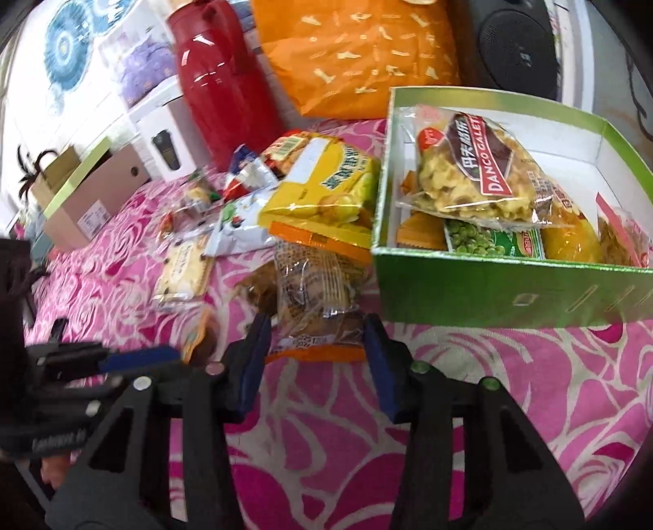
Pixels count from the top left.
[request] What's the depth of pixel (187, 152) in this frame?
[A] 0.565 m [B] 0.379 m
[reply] B
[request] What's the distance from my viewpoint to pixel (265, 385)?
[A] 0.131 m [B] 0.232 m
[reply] A
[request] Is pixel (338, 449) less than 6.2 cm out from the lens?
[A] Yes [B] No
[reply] B
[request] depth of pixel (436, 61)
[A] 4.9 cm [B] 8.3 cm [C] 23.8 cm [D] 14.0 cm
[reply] C
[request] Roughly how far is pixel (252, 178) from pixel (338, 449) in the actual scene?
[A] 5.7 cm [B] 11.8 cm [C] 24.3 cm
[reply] C
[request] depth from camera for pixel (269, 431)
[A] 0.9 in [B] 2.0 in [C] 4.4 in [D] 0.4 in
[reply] C
